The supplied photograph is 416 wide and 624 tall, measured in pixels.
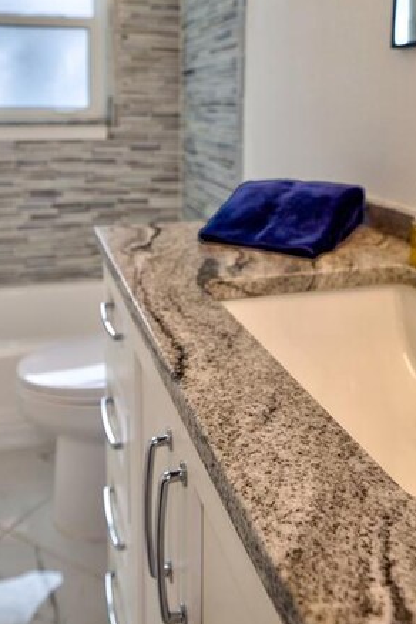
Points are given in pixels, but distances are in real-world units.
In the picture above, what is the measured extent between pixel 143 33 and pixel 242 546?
2398 millimetres

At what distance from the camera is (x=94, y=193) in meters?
2.58

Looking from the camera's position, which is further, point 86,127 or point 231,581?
point 86,127

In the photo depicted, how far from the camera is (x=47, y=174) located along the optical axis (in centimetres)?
249

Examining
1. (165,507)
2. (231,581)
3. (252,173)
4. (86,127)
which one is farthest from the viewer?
(86,127)

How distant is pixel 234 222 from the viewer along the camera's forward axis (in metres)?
1.07

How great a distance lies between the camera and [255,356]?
0.65 m

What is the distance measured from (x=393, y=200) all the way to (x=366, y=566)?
87cm

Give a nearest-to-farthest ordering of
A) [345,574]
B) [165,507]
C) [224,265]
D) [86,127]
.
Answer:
1. [345,574]
2. [165,507]
3. [224,265]
4. [86,127]

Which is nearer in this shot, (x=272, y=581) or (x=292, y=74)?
(x=272, y=581)

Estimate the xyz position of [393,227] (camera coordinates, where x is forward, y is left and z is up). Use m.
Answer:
(1.11, -0.36, 0.17)

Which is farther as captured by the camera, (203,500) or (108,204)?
(108,204)

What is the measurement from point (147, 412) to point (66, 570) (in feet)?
3.26

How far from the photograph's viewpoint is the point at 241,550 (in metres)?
0.50

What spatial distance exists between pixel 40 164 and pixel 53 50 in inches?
20.6

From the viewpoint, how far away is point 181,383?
60cm

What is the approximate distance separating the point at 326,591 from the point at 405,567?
54mm

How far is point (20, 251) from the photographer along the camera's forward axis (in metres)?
2.58

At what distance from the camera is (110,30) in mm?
2339

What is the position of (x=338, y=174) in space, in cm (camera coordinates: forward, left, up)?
(131, -31, 33)

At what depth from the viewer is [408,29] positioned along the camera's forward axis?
0.99 m

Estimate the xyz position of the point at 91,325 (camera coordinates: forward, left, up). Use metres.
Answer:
(2.67, 0.53, -0.03)

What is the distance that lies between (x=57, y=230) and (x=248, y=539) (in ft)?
7.64
